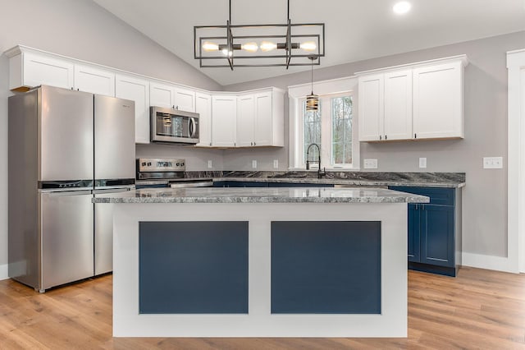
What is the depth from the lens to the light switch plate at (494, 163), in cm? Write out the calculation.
Edge pixels: (482, 162), (503, 162)
Actual size across the view ≈ 21.9 cm
Size in the image = 503 - 482 = 21 px
Focal length ≈ 340 px
Distance = focal length * actual size / size in the image = 340 * 21.9 / 21 = 354.6 cm
